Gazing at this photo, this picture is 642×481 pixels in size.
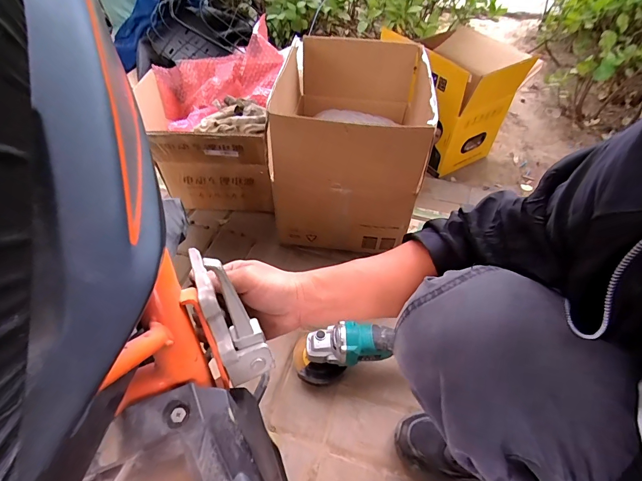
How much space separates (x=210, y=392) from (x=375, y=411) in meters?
0.431

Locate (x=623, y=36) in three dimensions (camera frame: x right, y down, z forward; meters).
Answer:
(0.920, -0.622, 1.098)

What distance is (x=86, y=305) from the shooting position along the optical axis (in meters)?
0.133

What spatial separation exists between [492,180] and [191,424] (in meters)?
1.102

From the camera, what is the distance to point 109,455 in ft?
0.835

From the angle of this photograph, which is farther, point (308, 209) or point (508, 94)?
point (508, 94)

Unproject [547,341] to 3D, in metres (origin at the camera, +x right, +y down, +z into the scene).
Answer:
(0.157, 0.070, 0.250)

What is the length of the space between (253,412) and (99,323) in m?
0.226

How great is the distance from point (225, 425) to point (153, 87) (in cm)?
91.0

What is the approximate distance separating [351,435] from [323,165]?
1.573ft

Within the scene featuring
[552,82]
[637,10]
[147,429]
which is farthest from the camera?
[552,82]

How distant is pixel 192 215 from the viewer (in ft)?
3.171

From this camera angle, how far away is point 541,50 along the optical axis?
186.7 cm

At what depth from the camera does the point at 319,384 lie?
649mm

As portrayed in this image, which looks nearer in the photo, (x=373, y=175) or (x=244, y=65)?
(x=373, y=175)

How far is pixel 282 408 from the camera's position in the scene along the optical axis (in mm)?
632

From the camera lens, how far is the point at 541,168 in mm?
1197

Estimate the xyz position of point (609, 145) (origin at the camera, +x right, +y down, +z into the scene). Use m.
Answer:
(0.193, -0.063, 0.241)

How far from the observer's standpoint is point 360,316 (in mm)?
383

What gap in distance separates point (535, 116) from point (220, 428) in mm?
1632

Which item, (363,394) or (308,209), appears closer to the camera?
(363,394)

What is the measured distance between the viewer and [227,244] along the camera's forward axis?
888 millimetres

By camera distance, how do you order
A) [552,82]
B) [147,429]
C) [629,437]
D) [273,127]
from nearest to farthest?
[147,429]
[629,437]
[273,127]
[552,82]
